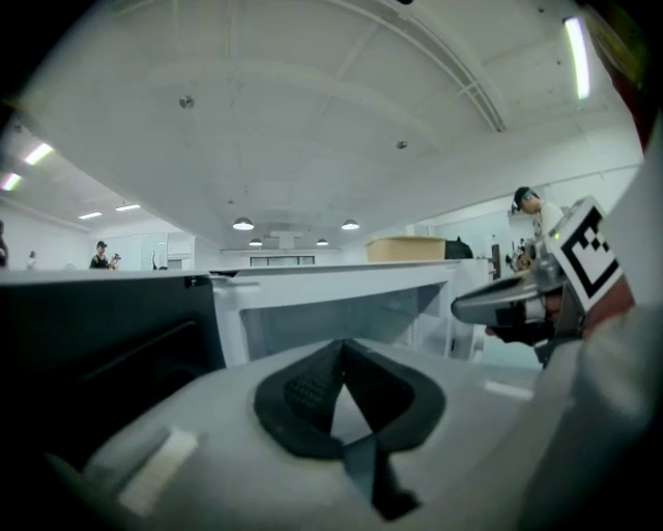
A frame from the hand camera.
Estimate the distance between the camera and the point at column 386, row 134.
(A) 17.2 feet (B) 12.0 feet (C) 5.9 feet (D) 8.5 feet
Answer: D
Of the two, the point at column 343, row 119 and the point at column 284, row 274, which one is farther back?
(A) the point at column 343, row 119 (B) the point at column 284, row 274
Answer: A
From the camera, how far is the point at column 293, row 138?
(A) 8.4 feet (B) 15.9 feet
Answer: A
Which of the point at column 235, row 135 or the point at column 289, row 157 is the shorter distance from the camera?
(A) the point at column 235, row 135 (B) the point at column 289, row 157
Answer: A
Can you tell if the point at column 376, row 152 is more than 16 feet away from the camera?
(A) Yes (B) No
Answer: B
